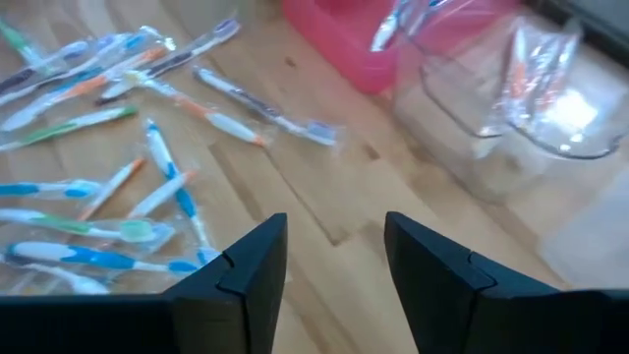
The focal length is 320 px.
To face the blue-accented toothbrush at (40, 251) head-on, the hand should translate 235mm left and 96mm down.
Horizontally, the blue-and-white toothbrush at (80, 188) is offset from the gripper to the left.
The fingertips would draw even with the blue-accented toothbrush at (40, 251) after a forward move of 127mm.
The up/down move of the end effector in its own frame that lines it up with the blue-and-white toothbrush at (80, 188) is 58mm down.
